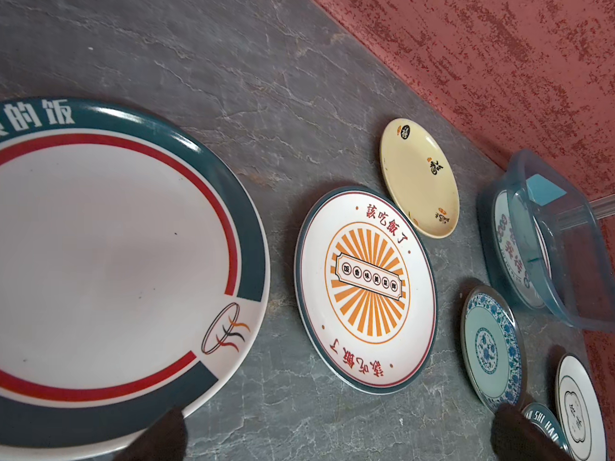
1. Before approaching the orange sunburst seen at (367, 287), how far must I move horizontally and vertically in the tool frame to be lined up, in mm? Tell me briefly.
Shift 30mm to the right and 81mm down.
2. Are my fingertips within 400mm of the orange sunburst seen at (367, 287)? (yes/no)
Yes.
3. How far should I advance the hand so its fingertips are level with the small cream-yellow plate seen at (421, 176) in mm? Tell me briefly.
I'd say 354mm.
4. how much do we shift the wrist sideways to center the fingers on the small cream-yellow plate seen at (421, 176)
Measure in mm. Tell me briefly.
About 115mm to the right.
